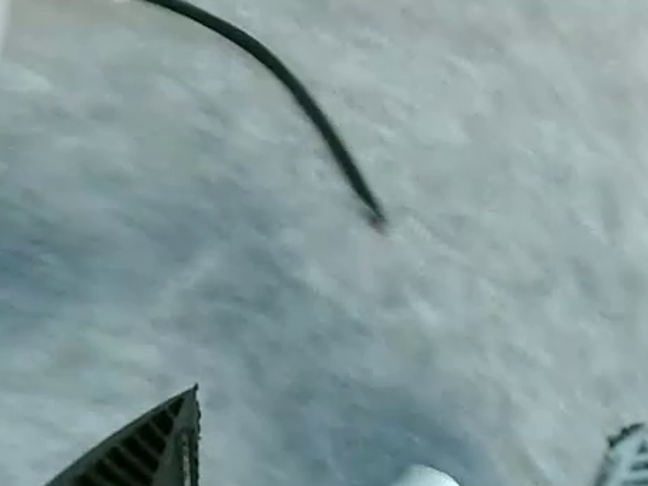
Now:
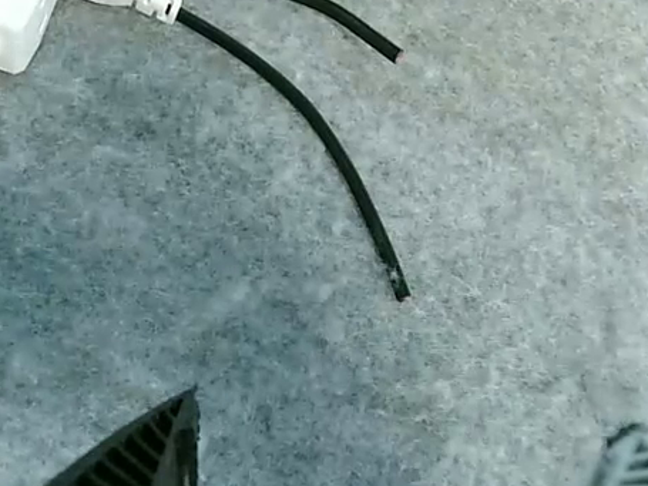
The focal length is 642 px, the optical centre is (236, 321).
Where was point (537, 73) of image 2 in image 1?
out of view
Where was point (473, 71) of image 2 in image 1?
out of view
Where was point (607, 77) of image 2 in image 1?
out of view
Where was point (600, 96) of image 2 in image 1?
out of view
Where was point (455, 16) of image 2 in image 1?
out of view
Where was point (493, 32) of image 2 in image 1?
out of view
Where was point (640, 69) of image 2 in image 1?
out of view
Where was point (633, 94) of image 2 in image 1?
out of view
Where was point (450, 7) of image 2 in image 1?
out of view
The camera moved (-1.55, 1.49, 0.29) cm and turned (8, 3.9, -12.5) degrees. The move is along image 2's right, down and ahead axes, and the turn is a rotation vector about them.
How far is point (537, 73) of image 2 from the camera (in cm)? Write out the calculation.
Same point in image 1: out of view, so can't triangulate
Depth by eye ≈ 21.0 cm
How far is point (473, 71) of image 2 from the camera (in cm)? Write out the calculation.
Same point in image 1: out of view, so can't triangulate
Depth by eye ≈ 21.0 cm
